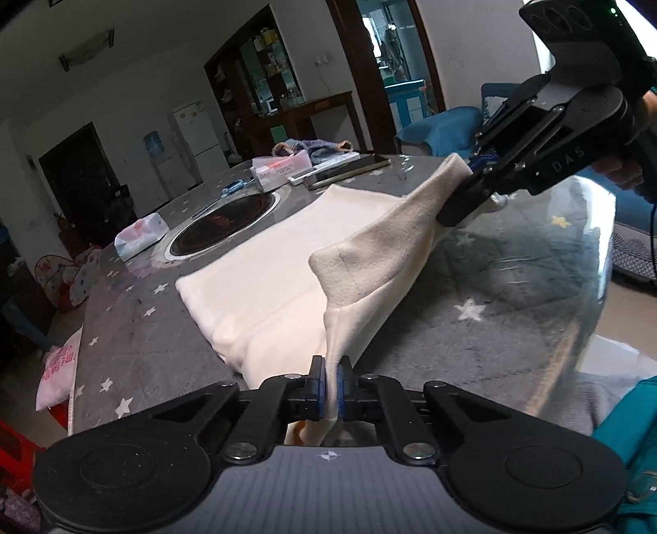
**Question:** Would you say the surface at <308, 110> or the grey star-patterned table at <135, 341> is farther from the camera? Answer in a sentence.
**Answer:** Between the surface at <308, 110> and the grey star-patterned table at <135, 341>, the more distant from the lens is the surface at <308, 110>.

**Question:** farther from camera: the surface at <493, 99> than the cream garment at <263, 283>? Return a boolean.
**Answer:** true

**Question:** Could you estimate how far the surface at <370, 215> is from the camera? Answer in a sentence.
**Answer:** The distance from the camera to the surface at <370, 215> comes out to 364 mm.

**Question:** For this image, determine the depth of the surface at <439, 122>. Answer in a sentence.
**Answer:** Relative to the camera, the surface at <439, 122> sits at a depth of 1329 mm.

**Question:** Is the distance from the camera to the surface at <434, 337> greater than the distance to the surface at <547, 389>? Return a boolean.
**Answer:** true

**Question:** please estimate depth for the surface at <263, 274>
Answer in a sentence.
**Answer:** The estimated depth of the surface at <263, 274> from the camera is 329 mm.

